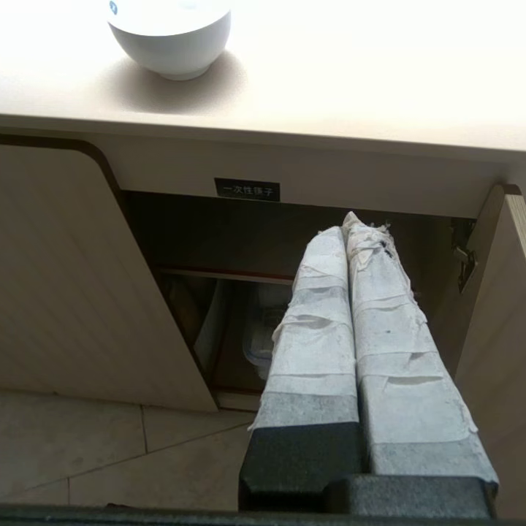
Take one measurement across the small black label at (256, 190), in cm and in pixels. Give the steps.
Physical span: about 6.9 cm
Endpoints: (215, 187), (280, 192)
Span in the image = sqrt((280 - 215)^2 + (192 - 187)^2) = 65 px
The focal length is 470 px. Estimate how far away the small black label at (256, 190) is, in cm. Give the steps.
Distance = focal length * physical span / span in the image = 470 * 6.9 / 65 = 49.9 cm
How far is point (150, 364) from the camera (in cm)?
92.1
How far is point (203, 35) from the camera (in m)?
0.411
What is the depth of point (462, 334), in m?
0.556
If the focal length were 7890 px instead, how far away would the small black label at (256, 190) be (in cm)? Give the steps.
Distance = focal length * physical span / span in the image = 7890 * 6.9 / 65 = 837.6 cm
